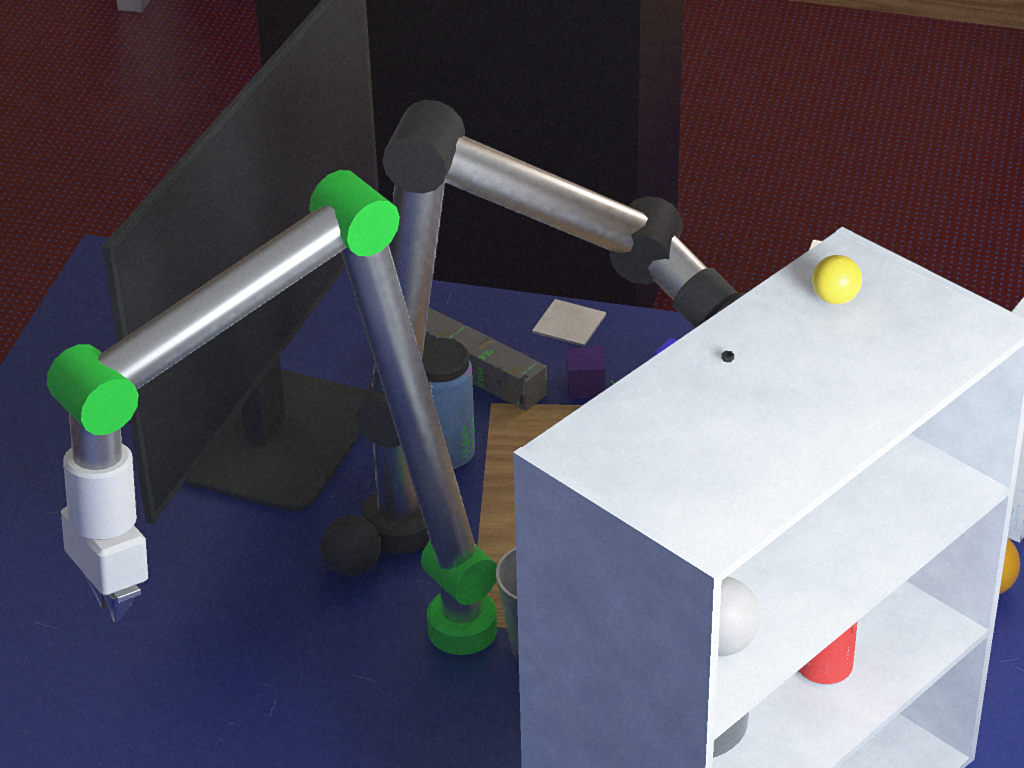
Compared with the monitor at (215, 229), the tile at (569, 322) is farther from the lens by 0.46 meters.
Pixel (891, 455) sits 2.21 meters from the camera.
The camera sees the cube at (585, 372) at a depth of 2.84 meters.
